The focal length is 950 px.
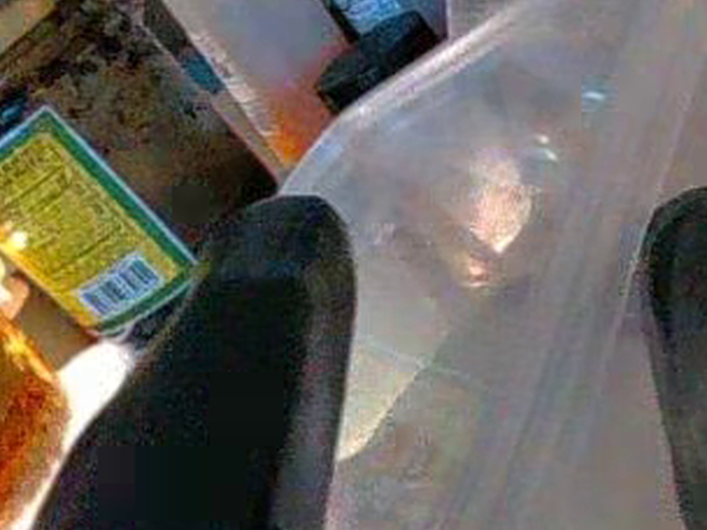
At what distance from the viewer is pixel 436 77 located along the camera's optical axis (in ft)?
0.638

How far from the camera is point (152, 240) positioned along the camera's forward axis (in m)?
0.236

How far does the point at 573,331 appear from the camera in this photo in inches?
3.80

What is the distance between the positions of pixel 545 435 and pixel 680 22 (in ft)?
0.220

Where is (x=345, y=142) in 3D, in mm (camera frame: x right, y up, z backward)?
(-2, 28, -212)

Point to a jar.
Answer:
(59, 212)

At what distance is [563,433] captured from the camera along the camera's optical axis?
93 mm

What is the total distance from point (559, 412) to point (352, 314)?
0.023 m

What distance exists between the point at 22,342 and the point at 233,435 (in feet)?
0.664

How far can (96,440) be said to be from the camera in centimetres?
6.7

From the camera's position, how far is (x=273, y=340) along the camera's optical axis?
0.071 meters

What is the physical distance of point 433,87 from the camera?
195 mm

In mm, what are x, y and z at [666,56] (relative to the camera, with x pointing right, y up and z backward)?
(43, 29, -124)

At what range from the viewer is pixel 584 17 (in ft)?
0.504
